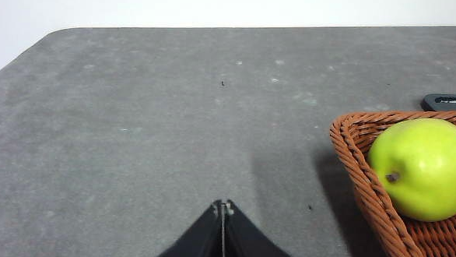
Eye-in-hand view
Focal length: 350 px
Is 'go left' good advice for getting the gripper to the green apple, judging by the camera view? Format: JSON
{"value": "no"}

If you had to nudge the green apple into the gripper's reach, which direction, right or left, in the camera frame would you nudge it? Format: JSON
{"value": "left"}

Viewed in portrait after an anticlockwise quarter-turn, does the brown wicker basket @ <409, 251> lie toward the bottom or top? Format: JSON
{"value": "top"}

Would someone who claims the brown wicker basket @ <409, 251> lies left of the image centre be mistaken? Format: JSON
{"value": "yes"}

